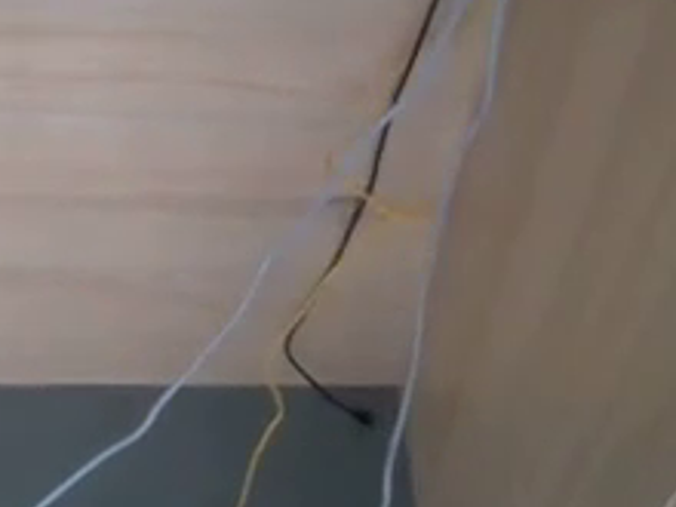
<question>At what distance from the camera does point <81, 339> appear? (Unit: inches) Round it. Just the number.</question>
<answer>42</answer>
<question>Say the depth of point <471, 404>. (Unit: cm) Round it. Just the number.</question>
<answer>88</answer>
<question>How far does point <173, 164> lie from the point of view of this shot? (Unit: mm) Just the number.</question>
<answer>894</answer>
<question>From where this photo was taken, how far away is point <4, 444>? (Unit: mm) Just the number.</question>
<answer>1062</answer>
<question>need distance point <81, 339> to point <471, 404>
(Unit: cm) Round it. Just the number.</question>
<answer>43</answer>
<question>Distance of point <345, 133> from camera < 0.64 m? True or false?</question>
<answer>False</answer>
